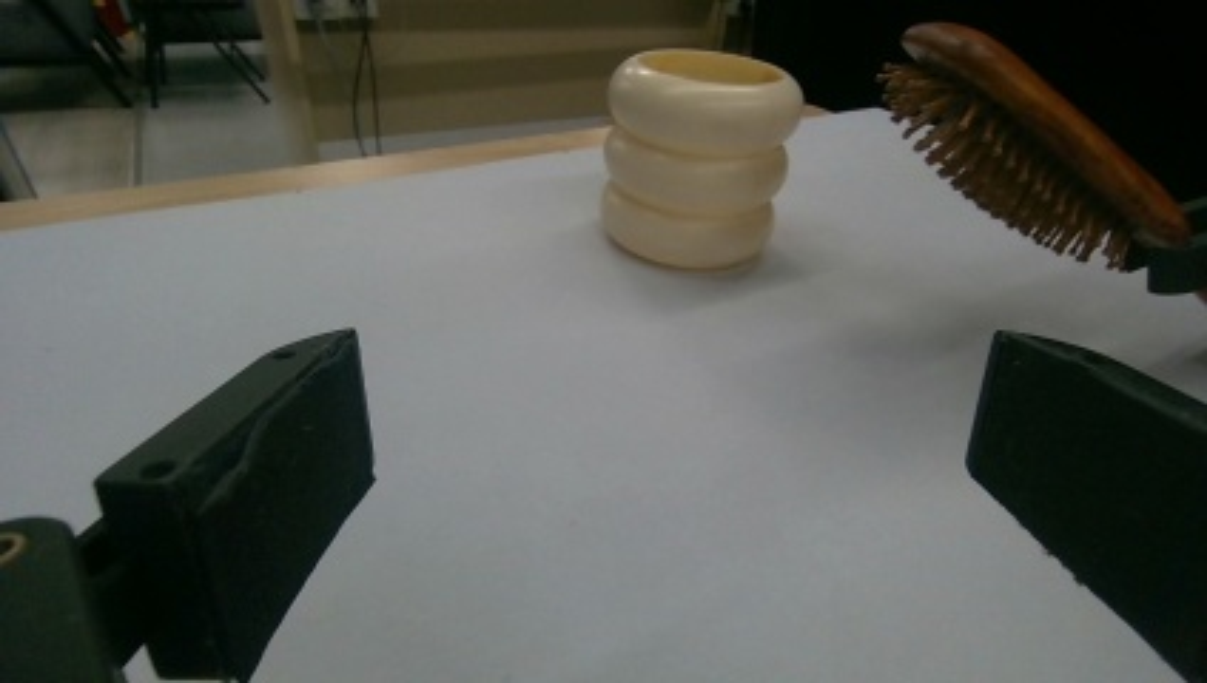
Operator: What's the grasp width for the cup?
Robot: Somewhere near 10.1 centimetres.
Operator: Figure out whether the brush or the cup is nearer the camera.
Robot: It looks like the brush is nearer.
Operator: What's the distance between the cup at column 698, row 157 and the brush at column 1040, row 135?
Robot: It's about 14.3 centimetres.
